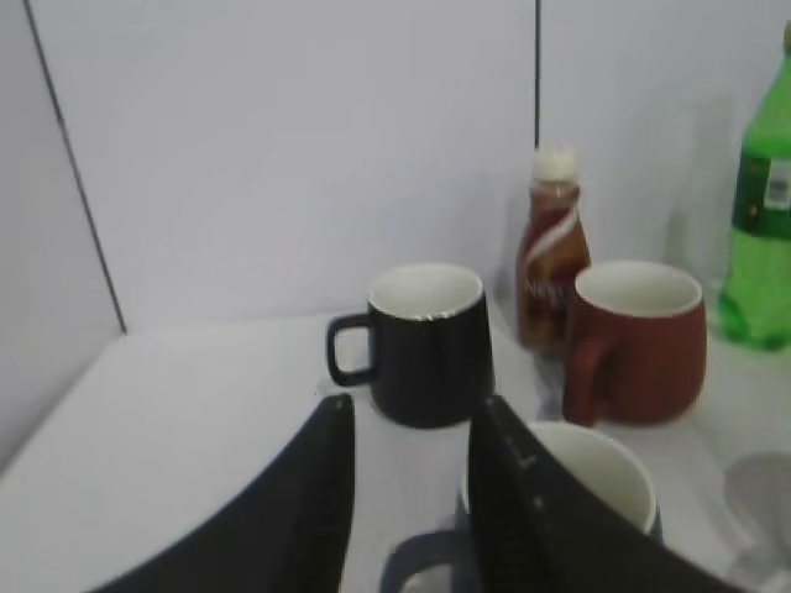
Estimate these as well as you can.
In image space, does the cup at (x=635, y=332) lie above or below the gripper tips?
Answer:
Above.
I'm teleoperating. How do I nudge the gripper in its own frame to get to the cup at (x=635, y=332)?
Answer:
Right: 13.9 cm / down: 9.0 cm / forward: 22.7 cm.
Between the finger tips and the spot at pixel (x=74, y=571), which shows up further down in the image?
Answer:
The spot at pixel (x=74, y=571).
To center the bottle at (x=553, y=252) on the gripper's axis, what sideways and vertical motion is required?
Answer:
Right: 11.2 cm / down: 7.2 cm.
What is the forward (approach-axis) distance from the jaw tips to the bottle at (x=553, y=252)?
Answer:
32.5 cm.
